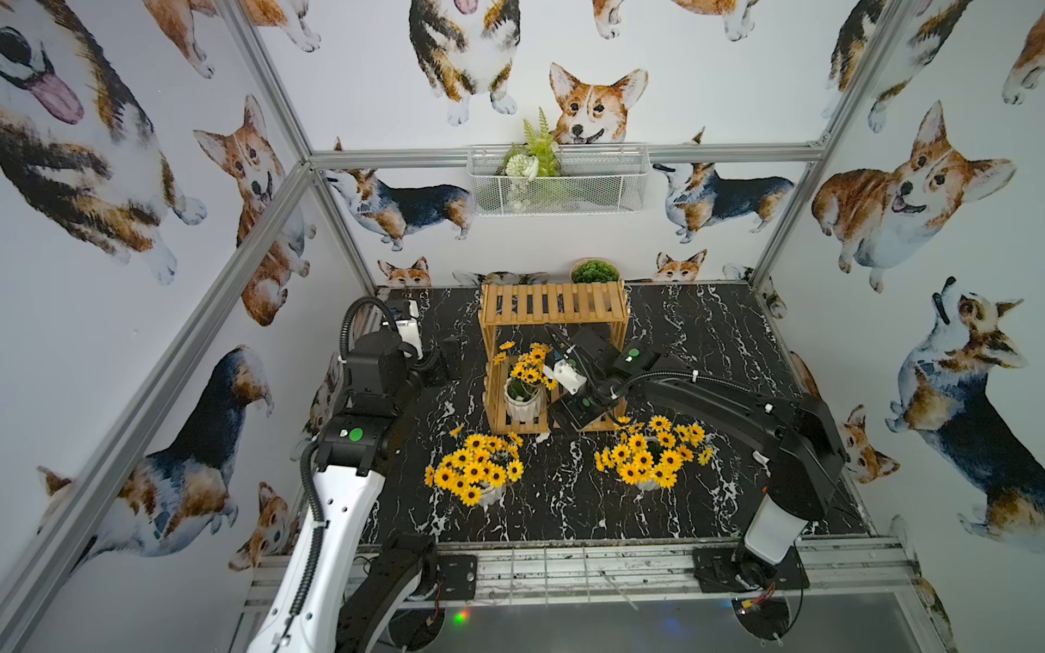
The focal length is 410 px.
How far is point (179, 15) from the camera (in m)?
0.63
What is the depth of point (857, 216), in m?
0.89
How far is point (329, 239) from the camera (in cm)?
106.6
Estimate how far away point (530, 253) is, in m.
1.21
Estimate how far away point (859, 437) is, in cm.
89.7
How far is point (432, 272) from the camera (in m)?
1.24
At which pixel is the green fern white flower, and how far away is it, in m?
(532, 159), 0.831 m
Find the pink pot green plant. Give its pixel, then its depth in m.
(588, 270), 1.112 m
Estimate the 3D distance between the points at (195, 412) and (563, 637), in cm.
70.8
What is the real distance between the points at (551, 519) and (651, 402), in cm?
40.3
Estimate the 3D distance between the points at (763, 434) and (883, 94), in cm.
79.6
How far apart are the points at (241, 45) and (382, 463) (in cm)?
81.5
